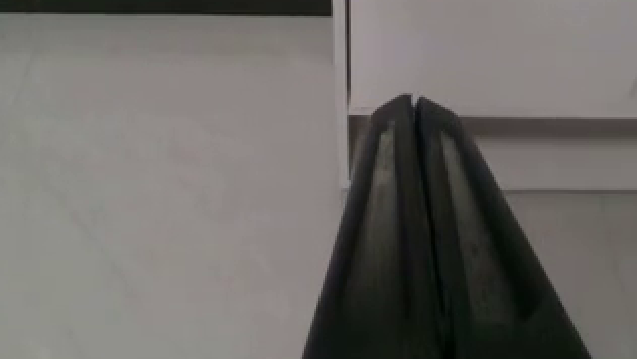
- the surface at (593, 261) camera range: 0.56 meters
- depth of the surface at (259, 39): 0.70 meters
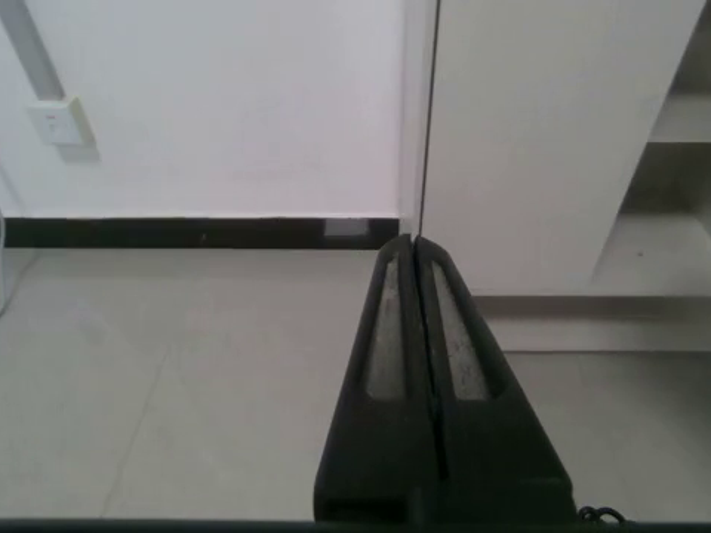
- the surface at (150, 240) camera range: 0.82 meters
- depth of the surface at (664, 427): 0.59 meters
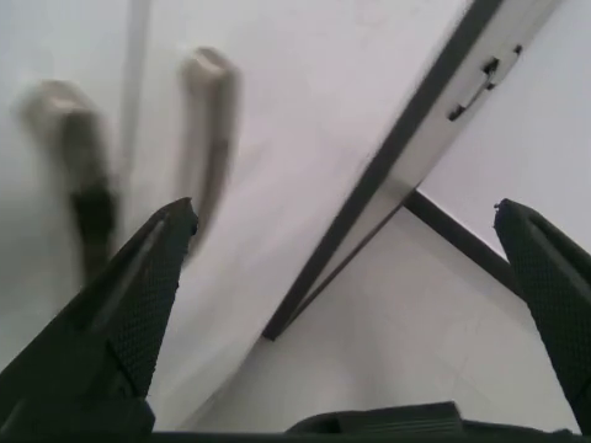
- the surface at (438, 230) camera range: 1.15 meters
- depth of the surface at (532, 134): 0.91 meters
